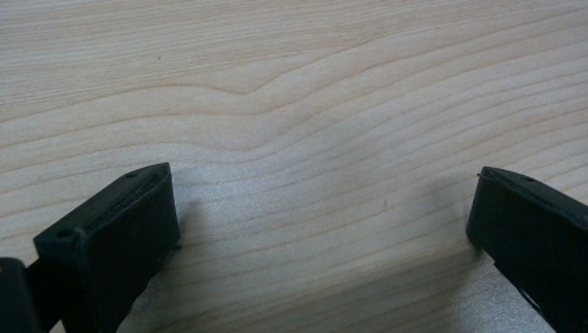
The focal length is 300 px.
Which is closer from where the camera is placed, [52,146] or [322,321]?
[322,321]

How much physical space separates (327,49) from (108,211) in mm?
105

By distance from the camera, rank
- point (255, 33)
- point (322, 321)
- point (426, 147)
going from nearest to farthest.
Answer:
point (322, 321), point (426, 147), point (255, 33)

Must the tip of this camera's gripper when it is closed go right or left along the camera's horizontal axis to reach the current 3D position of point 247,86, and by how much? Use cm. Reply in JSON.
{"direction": "left", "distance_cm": 2.8}

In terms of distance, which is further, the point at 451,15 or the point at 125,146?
the point at 451,15

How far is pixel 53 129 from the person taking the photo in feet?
0.374

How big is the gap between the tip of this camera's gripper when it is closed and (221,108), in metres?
0.049

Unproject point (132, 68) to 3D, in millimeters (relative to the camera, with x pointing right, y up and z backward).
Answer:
(-68, 41, -126)

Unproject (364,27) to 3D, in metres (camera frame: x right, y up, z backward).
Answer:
(0.031, 0.063, -0.135)

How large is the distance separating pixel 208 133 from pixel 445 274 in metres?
0.094

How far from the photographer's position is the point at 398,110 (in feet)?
0.383

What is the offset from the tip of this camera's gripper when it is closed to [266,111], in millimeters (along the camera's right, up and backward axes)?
(-20, 29, -4)

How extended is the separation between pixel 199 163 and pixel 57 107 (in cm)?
6.4

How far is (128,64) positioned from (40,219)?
0.068 m

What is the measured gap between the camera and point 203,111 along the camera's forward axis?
0.117 m

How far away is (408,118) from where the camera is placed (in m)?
0.115

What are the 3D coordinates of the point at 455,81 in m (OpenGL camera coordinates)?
(0.066, 0.035, -0.122)

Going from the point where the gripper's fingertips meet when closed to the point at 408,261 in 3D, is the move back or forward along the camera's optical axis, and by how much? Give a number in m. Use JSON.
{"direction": "back", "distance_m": 0.018}

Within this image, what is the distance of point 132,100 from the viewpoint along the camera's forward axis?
4.71 inches

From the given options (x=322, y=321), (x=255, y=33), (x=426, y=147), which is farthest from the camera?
(x=255, y=33)

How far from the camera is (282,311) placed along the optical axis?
0.296 feet

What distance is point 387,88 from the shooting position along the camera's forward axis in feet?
0.398

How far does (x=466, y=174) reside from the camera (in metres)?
0.106

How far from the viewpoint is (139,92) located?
4.77 inches

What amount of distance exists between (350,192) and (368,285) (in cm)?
3.0

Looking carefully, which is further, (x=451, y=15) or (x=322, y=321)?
(x=451, y=15)

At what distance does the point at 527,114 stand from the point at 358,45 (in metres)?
0.072
